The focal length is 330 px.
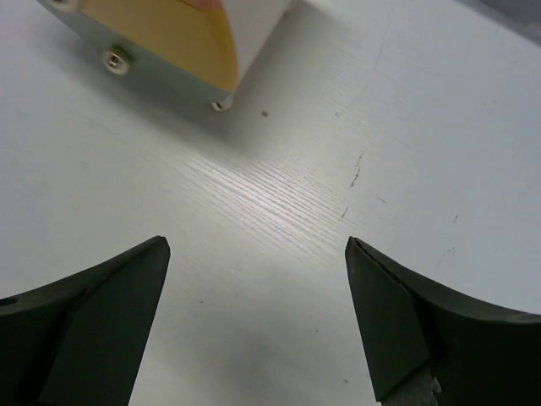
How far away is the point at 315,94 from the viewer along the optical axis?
0.335 m

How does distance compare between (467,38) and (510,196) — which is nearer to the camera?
(510,196)

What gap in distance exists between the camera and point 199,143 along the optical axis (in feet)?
1.077

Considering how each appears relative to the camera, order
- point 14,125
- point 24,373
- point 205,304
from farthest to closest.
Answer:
1. point 14,125
2. point 205,304
3. point 24,373

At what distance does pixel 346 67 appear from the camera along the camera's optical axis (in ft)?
1.113

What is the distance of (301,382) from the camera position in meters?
0.301

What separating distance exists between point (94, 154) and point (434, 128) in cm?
34.1

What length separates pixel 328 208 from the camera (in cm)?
32.1

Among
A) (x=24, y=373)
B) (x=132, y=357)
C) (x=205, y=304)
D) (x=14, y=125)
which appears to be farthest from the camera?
(x=14, y=125)

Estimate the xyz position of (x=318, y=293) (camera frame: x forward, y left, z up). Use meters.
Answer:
(0.311, -0.045, -0.081)

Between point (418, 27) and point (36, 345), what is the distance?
1.339ft

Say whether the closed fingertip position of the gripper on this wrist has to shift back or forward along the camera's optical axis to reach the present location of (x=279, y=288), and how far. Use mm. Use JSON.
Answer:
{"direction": "forward", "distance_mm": 162}

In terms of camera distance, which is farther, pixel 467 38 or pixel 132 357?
pixel 467 38

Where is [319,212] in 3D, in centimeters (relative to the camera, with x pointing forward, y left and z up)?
(32.0, -4.7, -0.5)

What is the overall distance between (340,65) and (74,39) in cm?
27.8

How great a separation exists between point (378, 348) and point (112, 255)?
27.8 cm

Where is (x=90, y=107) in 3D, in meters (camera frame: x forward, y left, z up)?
(0.333, 0.183, 0.102)

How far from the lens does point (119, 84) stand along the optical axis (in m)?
0.336

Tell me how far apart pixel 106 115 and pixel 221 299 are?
0.711 ft

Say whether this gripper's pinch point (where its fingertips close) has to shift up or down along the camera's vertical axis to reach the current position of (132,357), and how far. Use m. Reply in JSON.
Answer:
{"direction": "down", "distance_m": 0.034}

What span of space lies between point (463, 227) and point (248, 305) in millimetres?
221

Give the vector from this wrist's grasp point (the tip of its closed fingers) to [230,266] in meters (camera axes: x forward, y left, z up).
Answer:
(0.164, 0.032, -0.039)

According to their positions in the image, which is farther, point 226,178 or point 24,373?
point 226,178

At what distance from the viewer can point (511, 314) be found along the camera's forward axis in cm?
7.0

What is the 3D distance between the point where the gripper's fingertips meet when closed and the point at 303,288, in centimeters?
17.6

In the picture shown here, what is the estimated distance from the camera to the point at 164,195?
0.322m

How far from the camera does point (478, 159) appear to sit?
12.89 inches
